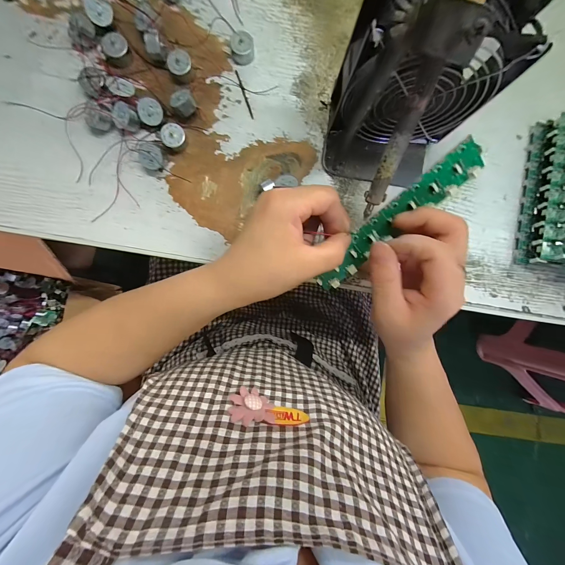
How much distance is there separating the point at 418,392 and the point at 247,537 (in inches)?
8.26

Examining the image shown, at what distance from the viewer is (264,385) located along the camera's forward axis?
0.766 feet

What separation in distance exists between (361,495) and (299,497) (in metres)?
0.048

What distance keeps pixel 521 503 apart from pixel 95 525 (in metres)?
1.653

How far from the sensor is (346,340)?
47.4 centimetres

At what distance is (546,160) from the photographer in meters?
0.274

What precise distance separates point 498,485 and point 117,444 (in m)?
1.639

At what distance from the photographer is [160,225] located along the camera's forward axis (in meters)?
0.266

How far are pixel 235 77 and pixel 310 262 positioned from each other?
23.0cm

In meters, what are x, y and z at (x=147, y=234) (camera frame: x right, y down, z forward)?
(-0.142, -0.051, 0.266)

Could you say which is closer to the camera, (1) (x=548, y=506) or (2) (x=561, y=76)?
(2) (x=561, y=76)

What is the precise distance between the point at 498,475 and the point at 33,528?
1635 millimetres

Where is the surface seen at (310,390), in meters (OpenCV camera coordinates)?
(0.026, 0.102, 0.240)

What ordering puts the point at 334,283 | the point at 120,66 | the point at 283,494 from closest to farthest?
1. the point at 283,494
2. the point at 334,283
3. the point at 120,66

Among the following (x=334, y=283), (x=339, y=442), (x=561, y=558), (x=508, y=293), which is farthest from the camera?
(x=561, y=558)

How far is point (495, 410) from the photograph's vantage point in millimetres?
1060

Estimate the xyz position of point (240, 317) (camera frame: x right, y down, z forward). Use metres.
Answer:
(-0.080, 0.066, 0.483)

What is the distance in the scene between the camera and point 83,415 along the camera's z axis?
0.193 metres

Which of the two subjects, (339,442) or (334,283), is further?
(334,283)

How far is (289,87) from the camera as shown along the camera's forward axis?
10.67 inches

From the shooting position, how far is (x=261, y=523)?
0.133 m

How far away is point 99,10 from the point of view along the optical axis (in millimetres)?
246

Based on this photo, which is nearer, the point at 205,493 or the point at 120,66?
the point at 205,493
